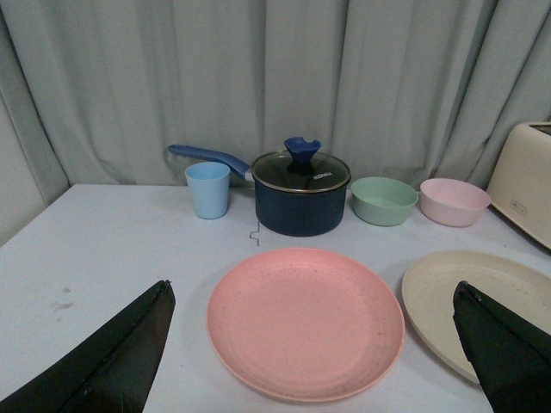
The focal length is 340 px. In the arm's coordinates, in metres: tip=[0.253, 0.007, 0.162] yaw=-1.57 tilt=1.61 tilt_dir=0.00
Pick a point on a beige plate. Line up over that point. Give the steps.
Beige plate: pixel (439, 297)
Going straight down, the gripper lands: below the image
Error right in the image ≈ 0.217 m
Error up in the image ≈ 0.264 m
Image right, in the arm's axes = (cos(yaw), sin(yaw)) = (cos(-1.57), sin(-1.57)) = (0.001, -1.000)
Image up, in the arm's axes = (-sin(yaw), cos(yaw)) = (1.000, 0.001)
Move = error right * image right + error up * image up = 0.217 * (0.001, -1.000) + 0.264 * (1.000, 0.001) = (0.264, -0.217) m
Goal = tip + move = (0.253, 0.007) + (0.264, -0.217) = (0.517, -0.210) m
Distance to move = sqrt(0.264^2 + (-0.217)^2) = 0.342 m
Lined up to begin with (within 0.02 m)? 0.342 >= 0.02, so no
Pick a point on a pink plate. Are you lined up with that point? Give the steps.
Pink plate: pixel (306, 321)
Going straight down, the gripper lands: below the image
Error right in the image ≈ 0.039 m
Error up in the image ≈ 0.229 m
Image right, in the arm's axes = (cos(yaw), sin(yaw)) = (cos(-1.57), sin(-1.57)) = (0.001, -1.000)
Image up, in the arm's axes = (-sin(yaw), cos(yaw)) = (1.000, 0.001)
Move = error right * image right + error up * image up = 0.039 * (0.001, -1.000) + 0.229 * (1.000, 0.001) = (0.229, -0.039) m
Goal = tip + move = (0.253, 0.007) + (0.229, -0.039) = (0.482, -0.032) m
Distance to move = sqrt(0.229^2 + (-0.039)^2) = 0.232 m
Lined up (within 0.02 m)? 0.232 >= 0.02, so no
